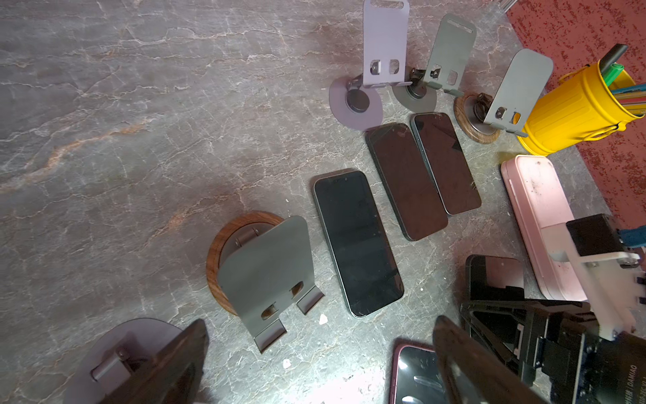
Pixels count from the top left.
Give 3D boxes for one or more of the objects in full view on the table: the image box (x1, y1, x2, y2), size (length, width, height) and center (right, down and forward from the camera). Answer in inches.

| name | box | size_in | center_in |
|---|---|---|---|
| gray metal phone stand | [216, 216, 324, 352] | [3.6, 2.6, 3.8] | [-1.6, 2.1, 7.2] |

